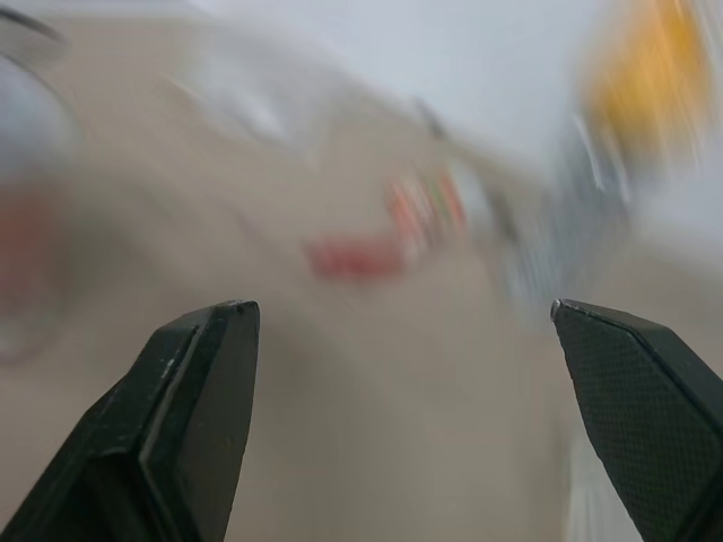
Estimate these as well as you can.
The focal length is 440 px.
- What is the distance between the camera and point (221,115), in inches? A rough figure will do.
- approx. 19 in
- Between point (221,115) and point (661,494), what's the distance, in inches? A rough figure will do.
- approx. 20 in
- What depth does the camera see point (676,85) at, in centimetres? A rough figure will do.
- approx. 24 cm
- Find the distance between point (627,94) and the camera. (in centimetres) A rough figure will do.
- approx. 25 cm
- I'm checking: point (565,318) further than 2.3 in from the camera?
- yes
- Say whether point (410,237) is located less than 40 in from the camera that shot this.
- yes
